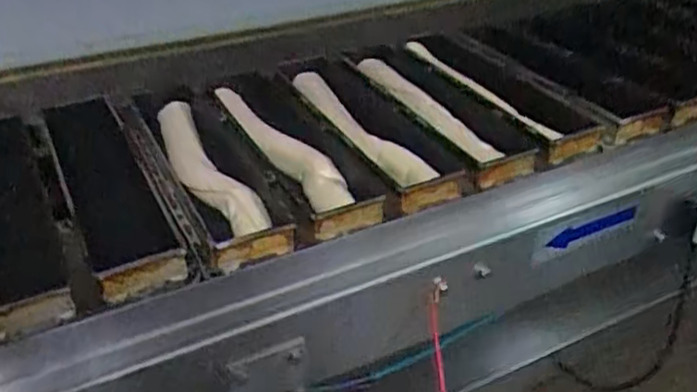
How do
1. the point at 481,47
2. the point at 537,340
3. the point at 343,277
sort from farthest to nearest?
the point at 537,340 > the point at 481,47 > the point at 343,277

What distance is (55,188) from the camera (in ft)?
2.501

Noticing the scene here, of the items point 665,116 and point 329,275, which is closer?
point 329,275

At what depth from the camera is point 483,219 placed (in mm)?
850

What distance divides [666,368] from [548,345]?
1.153 feet

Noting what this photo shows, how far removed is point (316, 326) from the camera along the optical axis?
752mm

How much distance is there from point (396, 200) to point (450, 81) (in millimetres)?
386

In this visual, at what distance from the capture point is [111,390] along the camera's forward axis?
0.657 metres

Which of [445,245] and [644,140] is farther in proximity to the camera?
[644,140]

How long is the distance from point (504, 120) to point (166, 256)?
0.681m

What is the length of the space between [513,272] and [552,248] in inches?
2.55

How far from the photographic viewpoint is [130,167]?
824 mm

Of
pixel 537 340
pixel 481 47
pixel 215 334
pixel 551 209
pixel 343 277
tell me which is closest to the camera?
pixel 215 334

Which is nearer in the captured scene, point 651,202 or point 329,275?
point 329,275

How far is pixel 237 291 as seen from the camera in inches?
28.18

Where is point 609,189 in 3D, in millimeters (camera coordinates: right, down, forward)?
(363, -8, 915)

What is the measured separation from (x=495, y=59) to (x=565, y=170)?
364 millimetres

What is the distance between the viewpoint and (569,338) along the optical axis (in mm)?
1462

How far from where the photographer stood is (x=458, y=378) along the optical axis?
1.416m

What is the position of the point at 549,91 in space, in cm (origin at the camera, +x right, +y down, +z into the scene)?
(36.0, -18.6, 117.9)

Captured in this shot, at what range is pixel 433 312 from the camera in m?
0.888

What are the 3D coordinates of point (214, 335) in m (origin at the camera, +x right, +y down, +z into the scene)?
(-0.141, 0.147, 0.693)

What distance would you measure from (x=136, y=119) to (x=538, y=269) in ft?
1.975
